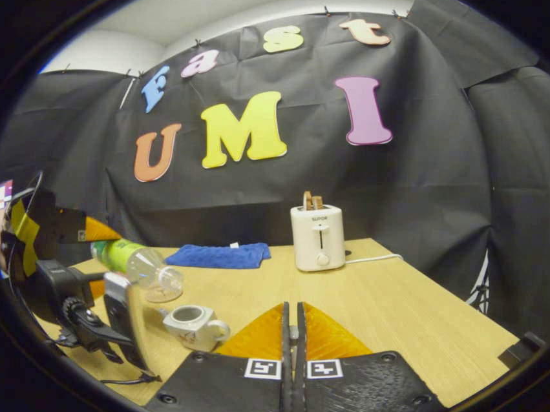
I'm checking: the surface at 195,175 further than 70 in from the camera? no
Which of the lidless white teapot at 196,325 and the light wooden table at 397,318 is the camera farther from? Checking the lidless white teapot at 196,325 against the light wooden table at 397,318, the farther from the camera turns out to be the light wooden table.
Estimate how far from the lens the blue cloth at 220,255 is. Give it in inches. The depth of the blue cloth at 220,255 is 25.2 in.
